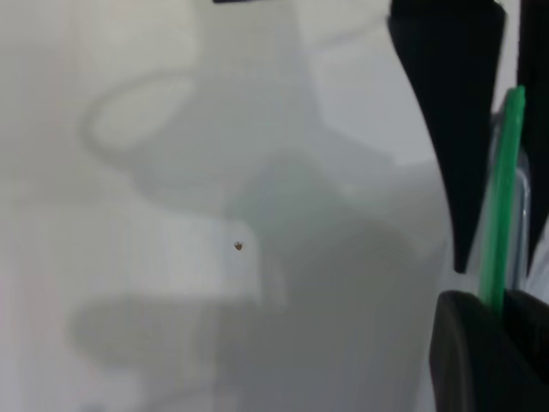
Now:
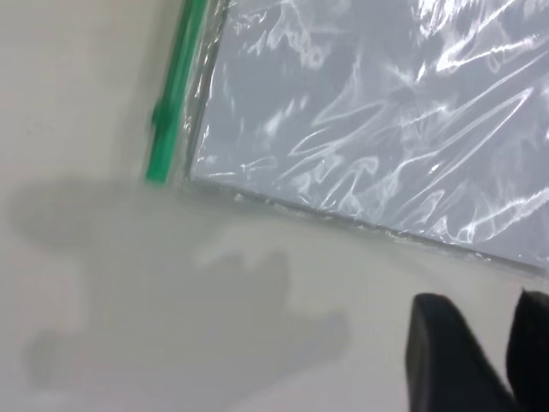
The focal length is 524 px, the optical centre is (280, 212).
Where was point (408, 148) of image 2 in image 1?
out of view
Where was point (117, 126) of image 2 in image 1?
out of view
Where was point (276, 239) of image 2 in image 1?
out of view
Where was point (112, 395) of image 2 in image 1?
out of view
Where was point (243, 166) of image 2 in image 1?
out of view
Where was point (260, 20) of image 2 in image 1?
out of view
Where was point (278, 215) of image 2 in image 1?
out of view
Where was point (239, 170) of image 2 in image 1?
out of view
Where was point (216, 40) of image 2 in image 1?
out of view
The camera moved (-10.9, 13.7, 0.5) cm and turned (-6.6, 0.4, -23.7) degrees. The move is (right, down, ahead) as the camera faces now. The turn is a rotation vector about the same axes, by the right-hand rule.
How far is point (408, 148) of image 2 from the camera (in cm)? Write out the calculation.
Same point in image 1: out of view, so can't triangulate
Depth ≈ 28.8 cm
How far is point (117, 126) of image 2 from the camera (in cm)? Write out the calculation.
Same point in image 1: out of view, so can't triangulate
Depth ≈ 24.6 cm
